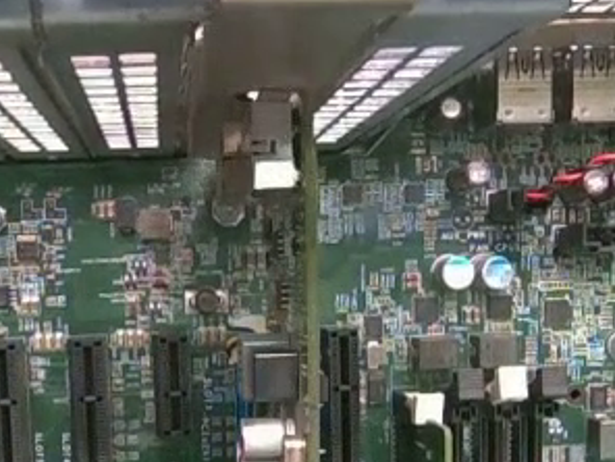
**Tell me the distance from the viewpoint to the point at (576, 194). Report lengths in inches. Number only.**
8.5

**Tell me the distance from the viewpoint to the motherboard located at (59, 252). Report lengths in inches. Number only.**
7.8

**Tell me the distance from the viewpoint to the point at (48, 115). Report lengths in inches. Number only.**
5.7

